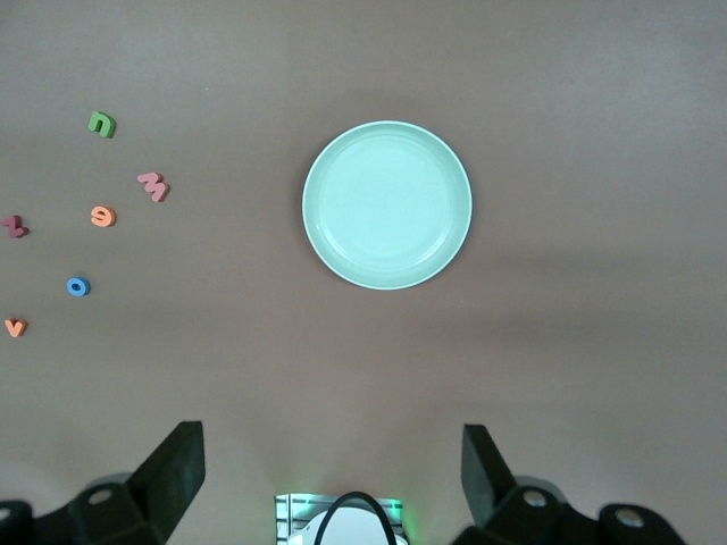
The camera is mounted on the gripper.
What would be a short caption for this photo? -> Robot gripper above a tabletop
How far away from the viewer does the point at (102, 19) sit, in centimeters? Return JSON. -> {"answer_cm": 48.6}
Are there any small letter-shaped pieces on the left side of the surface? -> Yes, several small colourful letter shapes are on the left.
Quick one: depth of the point at (446, 261), in centimeters? Return JSON. -> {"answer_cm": 53.2}
Is the green plate seen at (386, 204) nearer to the point the photo was taken from than the point at (88, 392)? Return JSON. -> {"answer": true}
Estimate the distance that separates the point at (471, 22) and the green plate seen at (386, 204). In centimeters, please. Return JSON. -> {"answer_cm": 22.0}
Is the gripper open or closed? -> Open
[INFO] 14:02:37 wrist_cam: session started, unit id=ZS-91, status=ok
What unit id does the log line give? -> ZS-91
